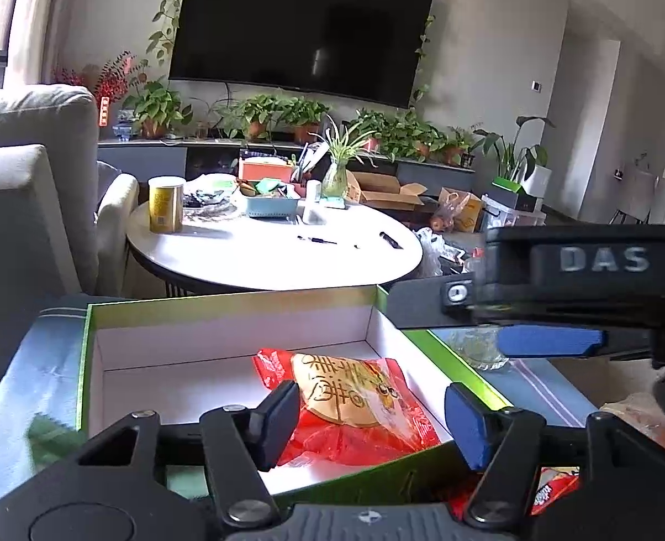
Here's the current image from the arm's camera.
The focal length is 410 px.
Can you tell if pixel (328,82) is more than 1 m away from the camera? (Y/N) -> Y
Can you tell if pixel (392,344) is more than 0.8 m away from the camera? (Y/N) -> N
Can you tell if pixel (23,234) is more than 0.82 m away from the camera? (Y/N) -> N
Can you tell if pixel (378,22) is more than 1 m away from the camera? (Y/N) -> Y
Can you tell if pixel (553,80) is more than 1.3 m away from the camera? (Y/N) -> Y
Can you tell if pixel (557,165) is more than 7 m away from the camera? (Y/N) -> N
